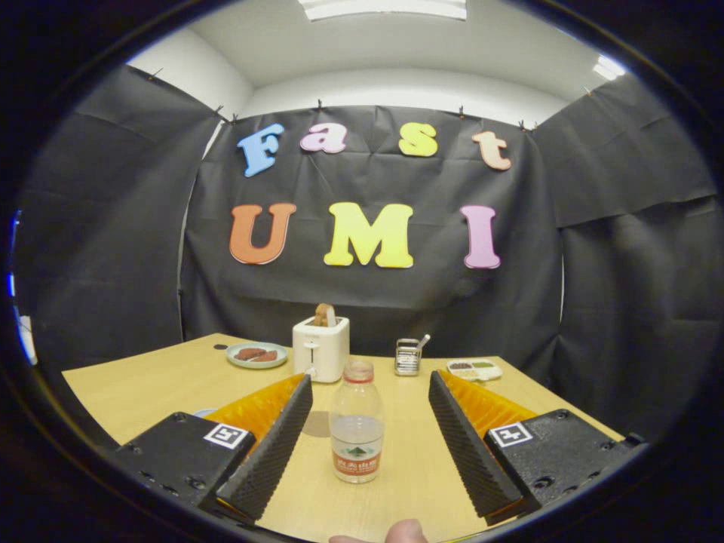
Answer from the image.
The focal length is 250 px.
Operator: From this vantage point, how far off is the white divided dish at (475, 369)? Use a full sentence.
Robot: In this image, the depth of the white divided dish at (475, 369) is roughly 0.56 m.
Operator: The flat round brownish disc at (317, 424) and the grey-green plate at (256, 354): which is further from the camera? Use a full sentence.
Robot: Out of the flat round brownish disc at (317, 424) and the grey-green plate at (256, 354), the one further from the camera is the grey-green plate.
Operator: Range to the white toaster at (320, 348)? Use a full sentence.
Robot: The distance from the camera to the white toaster at (320, 348) is 0.56 m.
Operator: Between the white divided dish at (475, 369) and the point at (228, 190), what's the distance? Use a full sentence.
Robot: Going straight from the white divided dish at (475, 369) to the point at (228, 190) covers 1.35 m.
